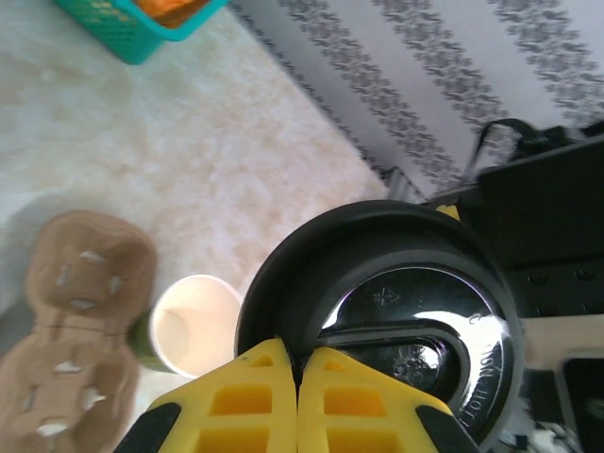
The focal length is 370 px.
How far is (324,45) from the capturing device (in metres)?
0.713

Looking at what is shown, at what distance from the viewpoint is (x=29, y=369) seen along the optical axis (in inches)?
11.94

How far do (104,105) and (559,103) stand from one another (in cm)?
70.2

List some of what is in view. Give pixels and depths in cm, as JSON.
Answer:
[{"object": "black lid", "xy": [396, 283], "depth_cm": 9.3}]

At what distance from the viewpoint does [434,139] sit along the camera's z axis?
0.751 meters

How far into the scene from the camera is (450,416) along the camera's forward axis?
61 millimetres

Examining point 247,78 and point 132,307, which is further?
point 247,78

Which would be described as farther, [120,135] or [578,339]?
[120,135]

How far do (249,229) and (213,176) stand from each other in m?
0.089

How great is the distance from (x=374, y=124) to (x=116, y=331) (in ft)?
2.093

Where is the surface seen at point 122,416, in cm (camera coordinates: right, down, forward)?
(-14.6, 15.7, 30.9)

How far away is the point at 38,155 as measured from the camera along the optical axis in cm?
38.1

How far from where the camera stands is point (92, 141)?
42.2 cm

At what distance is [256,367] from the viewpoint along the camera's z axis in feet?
0.256

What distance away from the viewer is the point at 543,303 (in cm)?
15.8

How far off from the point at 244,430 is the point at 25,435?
0.348 meters

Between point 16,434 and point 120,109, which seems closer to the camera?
point 16,434

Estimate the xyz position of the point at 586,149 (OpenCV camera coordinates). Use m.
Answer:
(0.106, -0.029, 0.134)
